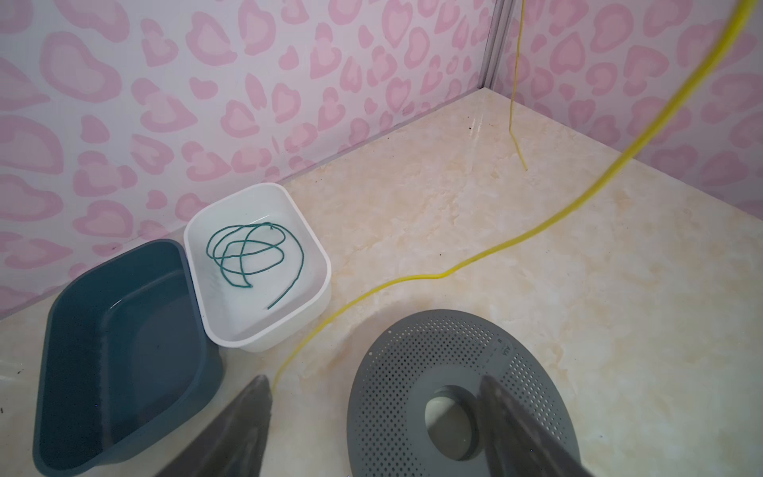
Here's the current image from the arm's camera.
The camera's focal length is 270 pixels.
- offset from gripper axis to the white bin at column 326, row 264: Left 5.6 cm, then down 10.0 cm
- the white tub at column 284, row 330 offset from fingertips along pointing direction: 18.7 cm
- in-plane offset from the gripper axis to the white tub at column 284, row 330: Left 10.4 cm, then down 15.4 cm
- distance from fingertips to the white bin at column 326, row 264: 26.7 cm
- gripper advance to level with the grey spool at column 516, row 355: 12.9 cm
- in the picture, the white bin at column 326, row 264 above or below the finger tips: Above
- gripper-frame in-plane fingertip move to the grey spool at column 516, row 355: Right 14.9 cm, then down 13.2 cm
